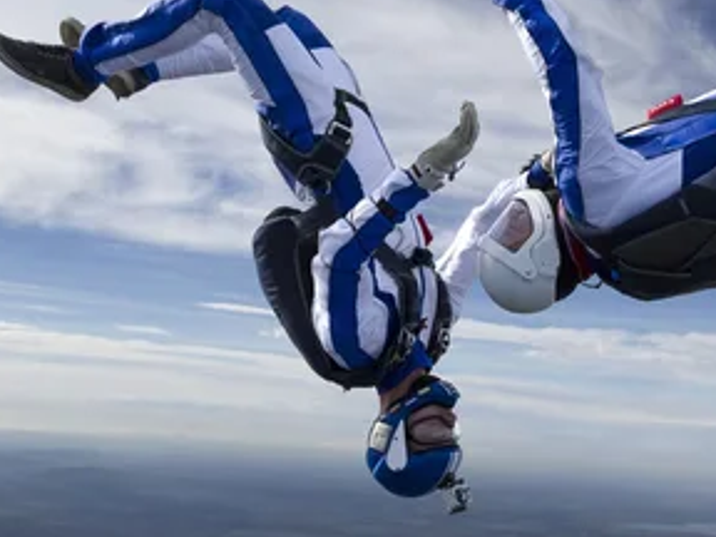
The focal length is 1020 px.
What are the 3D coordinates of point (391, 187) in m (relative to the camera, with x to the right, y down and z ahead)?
(0.15, -0.37, 4.74)

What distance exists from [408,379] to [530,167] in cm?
140

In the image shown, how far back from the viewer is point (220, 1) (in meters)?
5.18

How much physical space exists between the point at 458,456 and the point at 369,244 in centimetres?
152

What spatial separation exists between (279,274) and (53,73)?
1549mm

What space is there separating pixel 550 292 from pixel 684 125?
3.77 feet

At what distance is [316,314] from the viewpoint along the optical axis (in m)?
5.41

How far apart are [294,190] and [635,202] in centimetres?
202

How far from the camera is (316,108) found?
219 inches

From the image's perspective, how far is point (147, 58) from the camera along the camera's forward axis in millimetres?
5346

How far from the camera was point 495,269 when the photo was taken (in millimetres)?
5324

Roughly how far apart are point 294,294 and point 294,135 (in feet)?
2.85

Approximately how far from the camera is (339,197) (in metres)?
5.70

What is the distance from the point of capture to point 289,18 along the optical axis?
18.9ft

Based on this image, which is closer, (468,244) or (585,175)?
(585,175)

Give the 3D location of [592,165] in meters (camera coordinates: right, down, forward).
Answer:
(1.17, -0.51, 4.97)

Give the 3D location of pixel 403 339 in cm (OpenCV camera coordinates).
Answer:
(26, 39, 568)

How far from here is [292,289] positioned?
550cm

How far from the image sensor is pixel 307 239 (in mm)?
5618

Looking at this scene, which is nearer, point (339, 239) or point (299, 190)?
point (339, 239)
